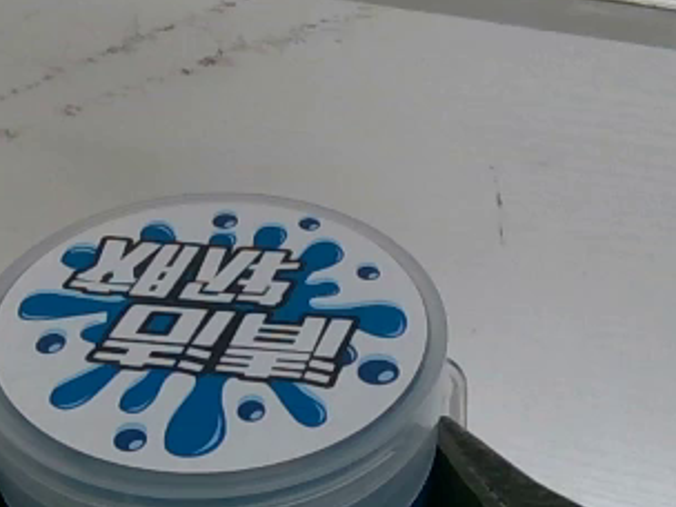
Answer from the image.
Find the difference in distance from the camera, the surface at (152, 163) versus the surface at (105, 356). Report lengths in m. 0.148 m.
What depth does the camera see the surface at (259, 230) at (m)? 0.128 m.
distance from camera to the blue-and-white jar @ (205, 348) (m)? 0.105 m.
